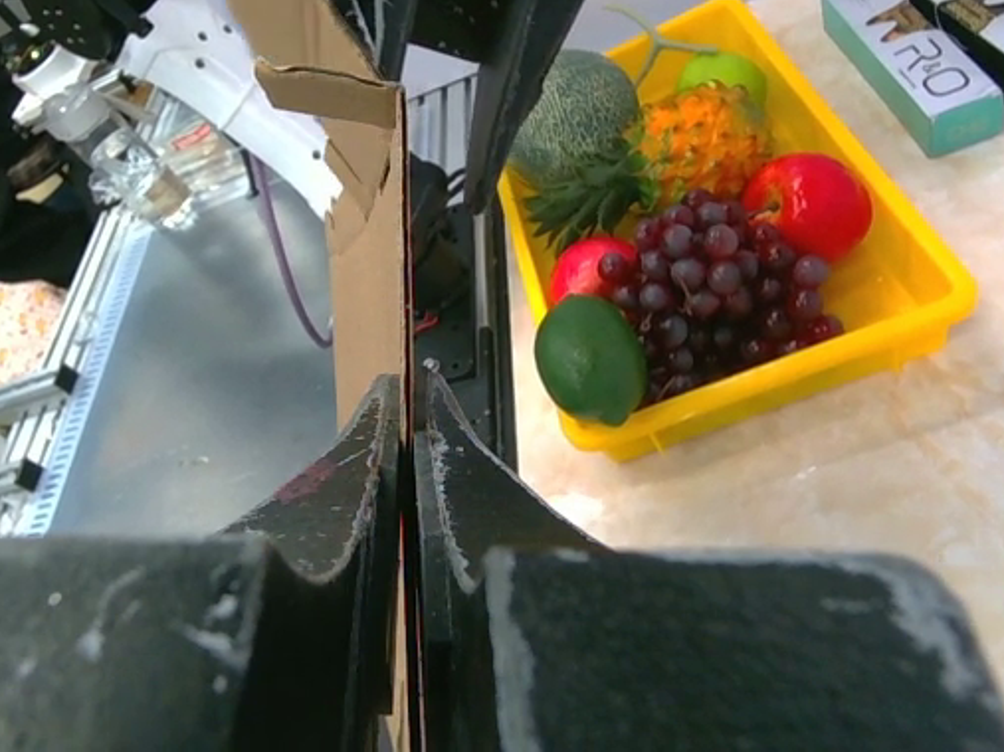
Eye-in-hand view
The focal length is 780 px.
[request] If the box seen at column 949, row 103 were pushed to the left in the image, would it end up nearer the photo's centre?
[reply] Yes.
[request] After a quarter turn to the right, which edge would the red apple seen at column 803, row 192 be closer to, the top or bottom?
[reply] Bottom.
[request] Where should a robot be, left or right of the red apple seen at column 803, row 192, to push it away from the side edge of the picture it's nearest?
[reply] Right.
